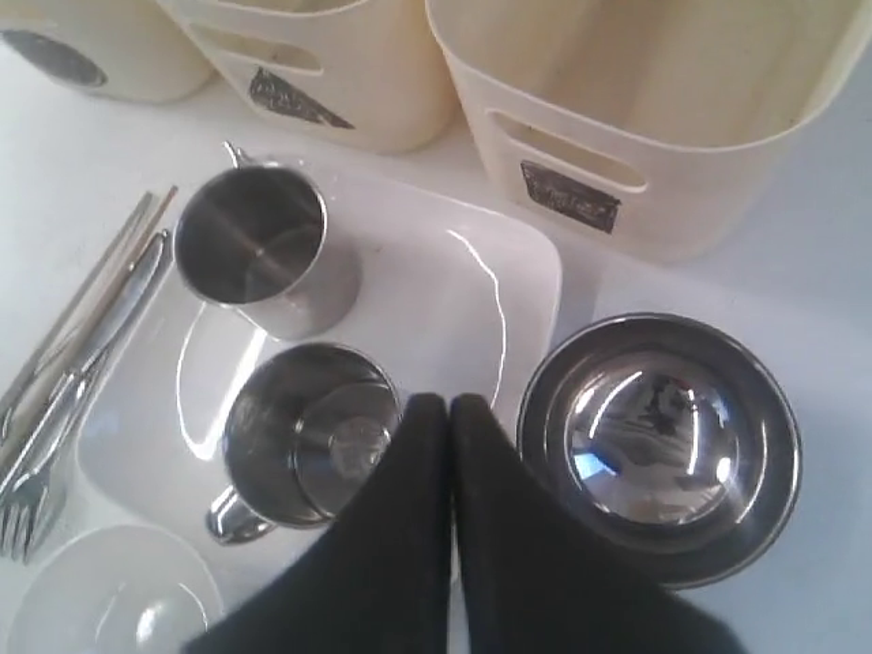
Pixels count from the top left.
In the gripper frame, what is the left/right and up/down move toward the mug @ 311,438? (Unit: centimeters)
The alignment correction needed for the mug @ 311,438 in the gripper's frame is 6.4 centimeters to the left and 12.8 centimeters down.
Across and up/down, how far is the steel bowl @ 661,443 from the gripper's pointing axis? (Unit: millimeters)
It's 113 millimeters to the right and 107 millimeters down in the gripper's frame.
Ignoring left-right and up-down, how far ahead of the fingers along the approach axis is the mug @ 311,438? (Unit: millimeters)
Something like 219 millimeters.
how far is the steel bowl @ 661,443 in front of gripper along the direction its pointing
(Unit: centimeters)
About 17.9 centimeters, forward only.
